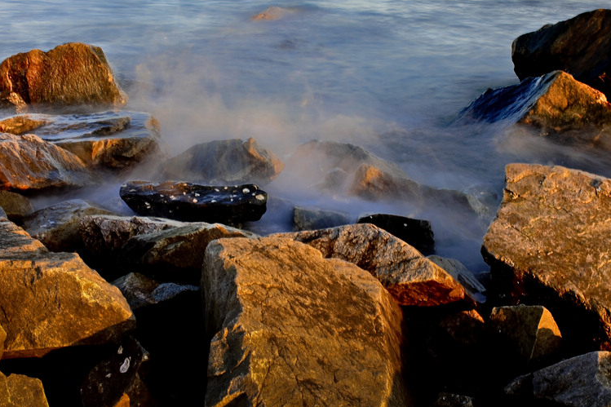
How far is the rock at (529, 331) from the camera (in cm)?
232.6
